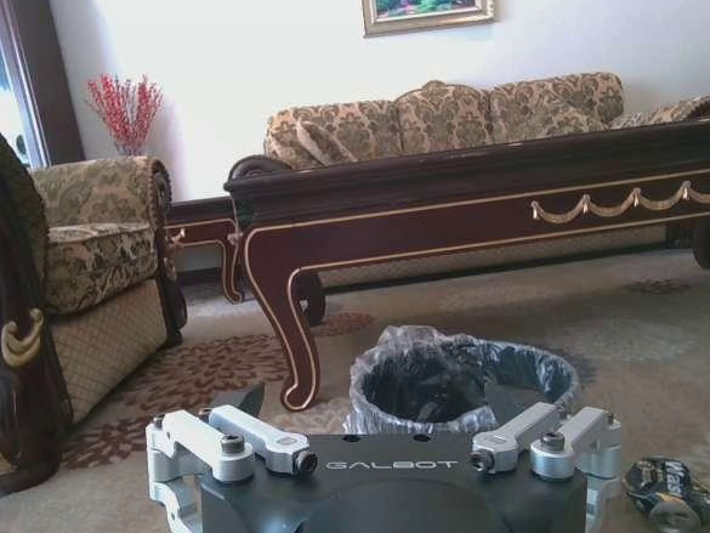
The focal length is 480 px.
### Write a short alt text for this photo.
A robot gripper faces a lined trash bin on a patterned carpet in a living room with ornate furniture.

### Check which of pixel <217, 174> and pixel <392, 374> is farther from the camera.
It would be pixel <217, 174>.

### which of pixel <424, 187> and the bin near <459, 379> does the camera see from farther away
Pixel <424, 187>, it's more distant.

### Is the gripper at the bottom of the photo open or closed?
The gripper is open, with its two fingers spread wide apart.

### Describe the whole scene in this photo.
A robot gripper looks out over a living room with a patterned carpet, a dark wooden table with gold trim, and a floral sofa and armchair. A bin with a plastic liner sits on the floor in front of the gripper, with a crumpled dark item lying to the right. Red decorative branches stand in the far corner, and part of a framed picture shows on the pale wall.

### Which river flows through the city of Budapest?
The Danube flows through Budapest.

